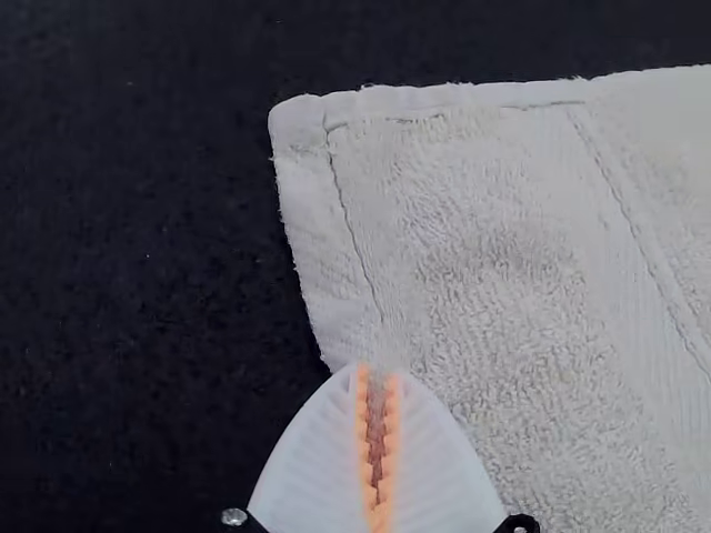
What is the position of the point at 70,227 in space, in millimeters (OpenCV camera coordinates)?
(-74, -12, 127)

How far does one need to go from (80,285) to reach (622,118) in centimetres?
14.8

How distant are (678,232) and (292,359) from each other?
3.98 inches

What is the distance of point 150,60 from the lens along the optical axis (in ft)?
0.504

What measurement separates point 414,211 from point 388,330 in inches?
1.11

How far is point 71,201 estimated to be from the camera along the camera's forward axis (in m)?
0.130

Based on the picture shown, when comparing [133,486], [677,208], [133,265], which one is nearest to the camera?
[133,486]

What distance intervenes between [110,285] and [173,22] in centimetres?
8.9

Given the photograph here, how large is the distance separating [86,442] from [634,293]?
12.6 centimetres

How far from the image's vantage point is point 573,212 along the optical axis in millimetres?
140

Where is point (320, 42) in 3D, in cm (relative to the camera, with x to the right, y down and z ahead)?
(-1.8, -6.7, 16.2)

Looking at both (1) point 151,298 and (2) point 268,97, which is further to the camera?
(2) point 268,97

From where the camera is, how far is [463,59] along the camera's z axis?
0.166 m

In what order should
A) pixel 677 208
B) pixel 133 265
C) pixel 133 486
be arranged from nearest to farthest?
pixel 133 486 < pixel 133 265 < pixel 677 208

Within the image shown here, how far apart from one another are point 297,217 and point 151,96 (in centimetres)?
5.8

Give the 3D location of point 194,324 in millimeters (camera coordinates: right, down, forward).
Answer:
(-39, 10, 122)

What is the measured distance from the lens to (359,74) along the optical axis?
15.7 cm

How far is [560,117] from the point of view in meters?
0.155

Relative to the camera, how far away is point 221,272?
5.03 inches

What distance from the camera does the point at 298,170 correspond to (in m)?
0.137

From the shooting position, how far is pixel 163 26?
16.1 cm

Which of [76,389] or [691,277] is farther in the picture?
[691,277]

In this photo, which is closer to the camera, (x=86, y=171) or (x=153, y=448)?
(x=153, y=448)
